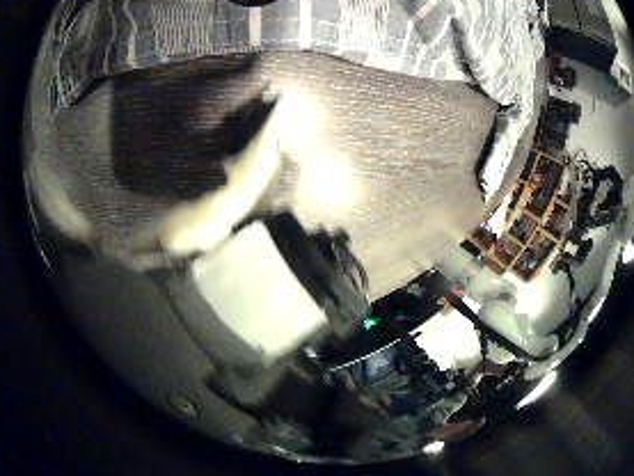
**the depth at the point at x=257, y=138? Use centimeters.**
about 5.8 centimeters

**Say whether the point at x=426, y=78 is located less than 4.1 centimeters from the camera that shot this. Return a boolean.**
false

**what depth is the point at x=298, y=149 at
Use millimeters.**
about 67 millimeters

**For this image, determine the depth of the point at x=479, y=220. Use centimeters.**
about 31.2 centimeters

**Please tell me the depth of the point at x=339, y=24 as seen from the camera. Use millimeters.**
about 21 millimeters

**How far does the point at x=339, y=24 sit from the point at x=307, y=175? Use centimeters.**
about 6.4 centimeters

